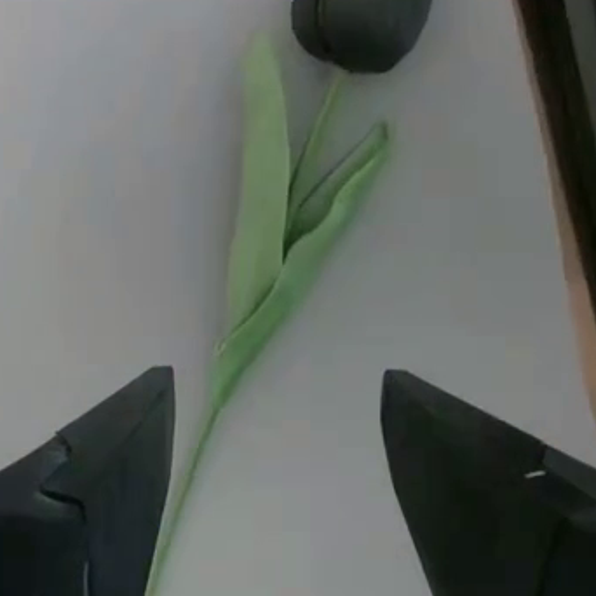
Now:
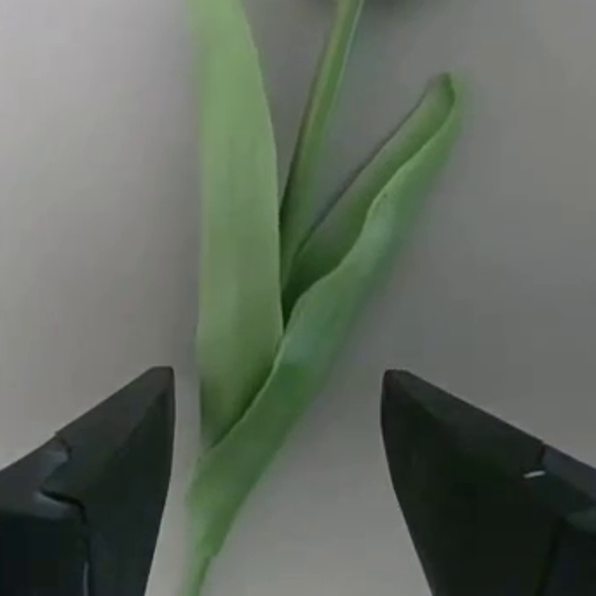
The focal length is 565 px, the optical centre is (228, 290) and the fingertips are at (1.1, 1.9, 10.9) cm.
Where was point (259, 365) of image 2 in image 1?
[265, 286]
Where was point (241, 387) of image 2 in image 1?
[253, 298]
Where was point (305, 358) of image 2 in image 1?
[292, 285]
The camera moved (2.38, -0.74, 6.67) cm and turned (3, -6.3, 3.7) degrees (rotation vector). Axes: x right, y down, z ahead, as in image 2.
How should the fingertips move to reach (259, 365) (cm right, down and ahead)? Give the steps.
Same point in image 1: (265, 286)
Lens distortion: small
Corrected for the turn = (265, 286) rotated by (-3, 6.3, -3.7) degrees = (329, 311)
Parallax in x = 329 - 259 = 70 px
Pixels from centre = 329 - 228 = 101 px
Depth = (focal length * move right - pixels from centre * move ahead) / parallax = (565 * 2.38 - 101 * 6.67) / 70 = (1344.7 - 673.67) / 70 = 671.03 / 70 = 9.6 cm
Right of the camera = (x - centre x) * depth / focal length = (259 - 228) * 9.6 / 565 = 0.5 cm
Down from the camera = (y - centre y) * depth / focal length = (365 - 290) * 9.6 / 565 = 1.3 cm
From the fingertips = (right, down, depth) - fingertips = (0.5, 1.3, 9.6) - (1.1, 1.9, 10.9) = (-0.6, -0.6, -1.3) cm
Between the fingers? maybe
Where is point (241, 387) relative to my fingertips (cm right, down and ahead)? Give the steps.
Same point in image 1: (253, 298)
Lens distortion: small
Corrected for the turn = (253, 298) rotated by (-3, 6.3, -3.7) degrees = (317, 324)
Parallax in x = 317 - 241 = 76 px
Pixels from centre = 317 - 228 = 89 px
Depth = (focal length * move right - pixels from centre * move ahead) / parallax = (565 * 2.38 - 89 * 6.67) / 76 = (1344.7 - 593.63) / 76 = 751.07 / 76 = 9.9 cm
Right of the camera = (x - centre x) * depth / focal length = (241 - 228) * 9.9 / 565 = 0.2 cm
Down from the camera = (y - centre y) * depth / focal length = (387 - 290) * 9.9 / 565 = 1.7 cm
From the fingertips = (right, down, depth) - fingertips = (0.2, 1.7, 9.9) - (1.1, 1.9, 10.9) = (-0.9, -0.2, -1.0) cm
Between the fingers? yes
